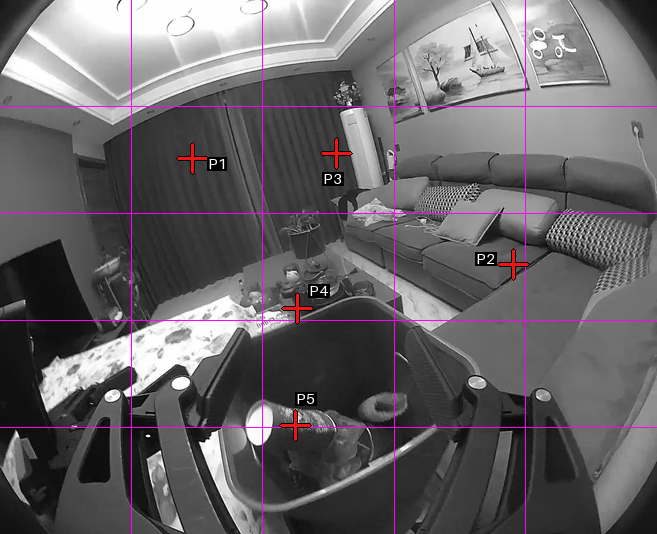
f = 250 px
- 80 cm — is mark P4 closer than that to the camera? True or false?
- false
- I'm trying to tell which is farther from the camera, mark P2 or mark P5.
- mark P2
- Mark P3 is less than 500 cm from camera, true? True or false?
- true
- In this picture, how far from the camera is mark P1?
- 261.5 cm
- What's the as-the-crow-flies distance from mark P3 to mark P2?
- 271.6 cm
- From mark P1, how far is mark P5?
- 327.1 cm
